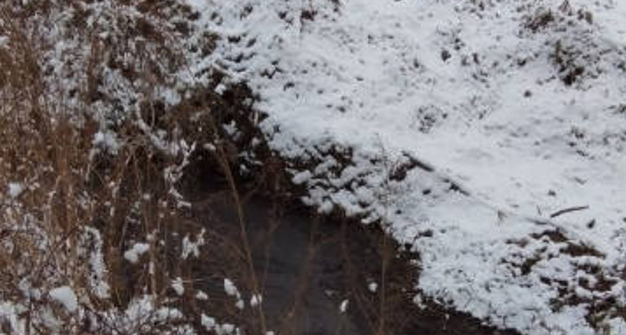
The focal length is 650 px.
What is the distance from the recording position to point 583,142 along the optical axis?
6.69 m

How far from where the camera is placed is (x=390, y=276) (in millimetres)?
5665

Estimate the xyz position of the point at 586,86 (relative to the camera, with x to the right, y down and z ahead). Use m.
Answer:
(2.99, -0.87, 7.18)

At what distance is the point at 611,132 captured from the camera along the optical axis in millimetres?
6687

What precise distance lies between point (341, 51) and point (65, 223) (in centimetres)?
503

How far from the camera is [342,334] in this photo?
4.94 meters

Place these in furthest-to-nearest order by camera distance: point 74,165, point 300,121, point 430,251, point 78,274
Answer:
point 300,121, point 430,251, point 74,165, point 78,274

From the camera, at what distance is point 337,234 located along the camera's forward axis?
6.13 meters

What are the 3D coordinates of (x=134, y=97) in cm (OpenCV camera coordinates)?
(-178, -69, 641)

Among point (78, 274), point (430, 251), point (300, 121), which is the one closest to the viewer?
point (78, 274)

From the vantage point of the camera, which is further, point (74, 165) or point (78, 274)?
point (74, 165)

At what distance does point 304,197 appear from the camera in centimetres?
652

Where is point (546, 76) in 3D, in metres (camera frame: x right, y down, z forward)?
(2.66, -1.03, 7.49)

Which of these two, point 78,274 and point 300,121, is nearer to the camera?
point 78,274

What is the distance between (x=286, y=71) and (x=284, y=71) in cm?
2

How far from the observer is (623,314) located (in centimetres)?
486

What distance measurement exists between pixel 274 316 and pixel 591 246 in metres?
2.71

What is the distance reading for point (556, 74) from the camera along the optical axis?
7.45m

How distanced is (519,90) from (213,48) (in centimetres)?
359

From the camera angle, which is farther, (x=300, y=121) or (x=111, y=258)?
(x=300, y=121)

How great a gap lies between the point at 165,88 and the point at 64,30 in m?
1.32

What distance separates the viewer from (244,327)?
4.40 m

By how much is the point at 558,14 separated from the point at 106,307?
661 centimetres
